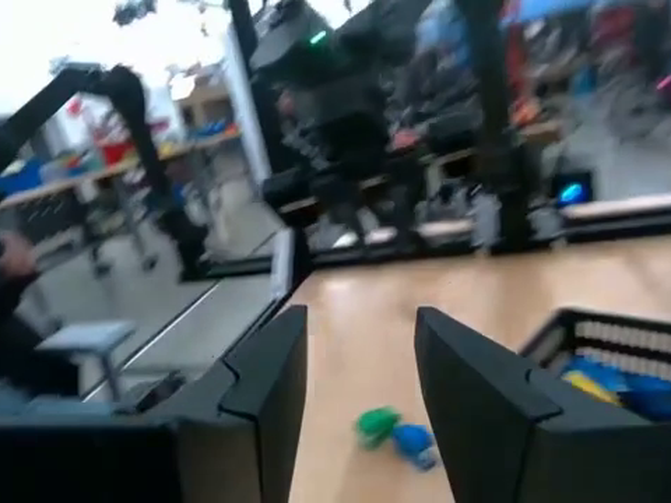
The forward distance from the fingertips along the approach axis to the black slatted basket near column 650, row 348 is 0.213 m.
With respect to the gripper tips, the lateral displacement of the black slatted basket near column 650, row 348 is 0.250 m to the right.
